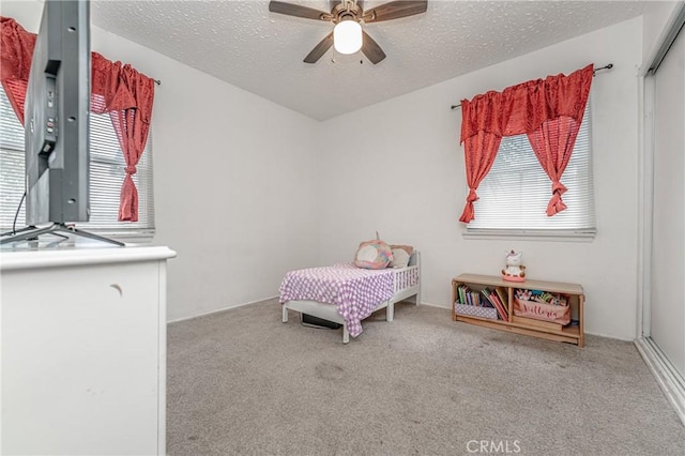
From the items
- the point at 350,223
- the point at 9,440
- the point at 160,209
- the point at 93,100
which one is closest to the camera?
the point at 9,440

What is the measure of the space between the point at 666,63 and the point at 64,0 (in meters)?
3.18

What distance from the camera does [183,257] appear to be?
2.87 meters

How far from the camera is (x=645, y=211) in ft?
7.26

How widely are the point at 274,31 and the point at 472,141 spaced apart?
2.09 metres

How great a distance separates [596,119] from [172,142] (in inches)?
149

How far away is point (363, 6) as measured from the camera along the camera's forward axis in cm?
211

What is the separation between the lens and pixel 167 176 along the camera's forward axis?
278 cm

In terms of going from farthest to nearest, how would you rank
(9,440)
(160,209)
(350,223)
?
(350,223) > (160,209) > (9,440)

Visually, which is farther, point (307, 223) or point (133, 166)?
point (307, 223)

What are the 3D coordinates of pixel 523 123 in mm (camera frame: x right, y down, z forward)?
(1633, -940, 2609)

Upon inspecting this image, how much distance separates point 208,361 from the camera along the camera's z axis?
6.39 ft

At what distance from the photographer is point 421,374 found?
178 centimetres

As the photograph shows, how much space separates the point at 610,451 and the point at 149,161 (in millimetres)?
3576

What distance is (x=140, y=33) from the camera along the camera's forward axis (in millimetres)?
2447

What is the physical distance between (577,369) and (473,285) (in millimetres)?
1152

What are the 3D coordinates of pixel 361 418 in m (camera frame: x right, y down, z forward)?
(0.09, 0.91, 1.39)

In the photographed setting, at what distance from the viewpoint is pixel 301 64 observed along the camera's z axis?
2.89 meters

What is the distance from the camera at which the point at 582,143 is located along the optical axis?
8.11 ft

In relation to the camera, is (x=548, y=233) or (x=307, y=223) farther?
(x=307, y=223)

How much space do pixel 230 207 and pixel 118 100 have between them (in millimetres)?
1344

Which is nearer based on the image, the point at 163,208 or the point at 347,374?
the point at 347,374

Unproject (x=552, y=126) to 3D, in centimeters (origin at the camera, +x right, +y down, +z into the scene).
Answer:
(181, -87, 249)
